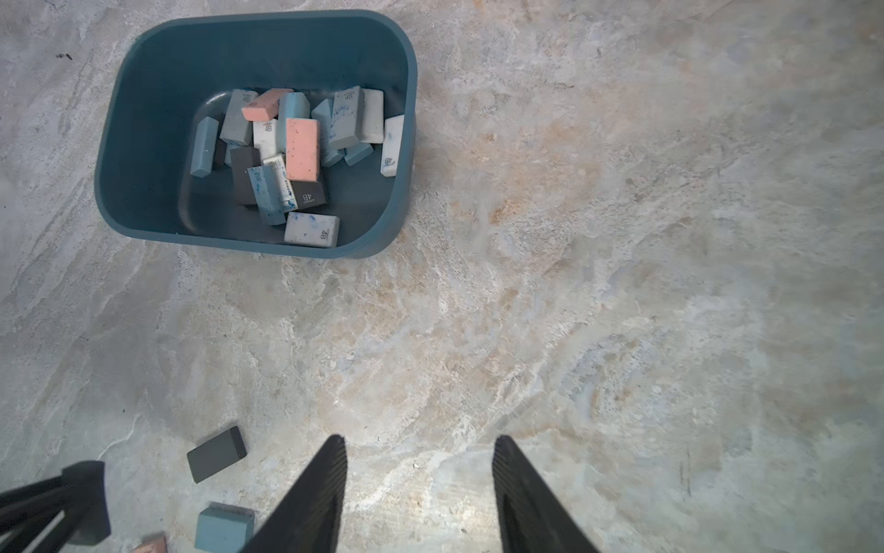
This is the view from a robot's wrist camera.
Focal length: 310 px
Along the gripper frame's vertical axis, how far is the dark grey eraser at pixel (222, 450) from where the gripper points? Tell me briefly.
Go 143 mm down.

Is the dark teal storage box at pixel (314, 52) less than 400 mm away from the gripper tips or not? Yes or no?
Yes.

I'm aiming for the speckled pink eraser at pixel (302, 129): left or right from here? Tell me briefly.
That's left.

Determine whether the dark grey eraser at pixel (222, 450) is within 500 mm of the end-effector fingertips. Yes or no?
Yes.

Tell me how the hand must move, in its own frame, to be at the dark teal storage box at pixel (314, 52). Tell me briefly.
Shift 88 mm left, 126 mm up and 233 mm forward.

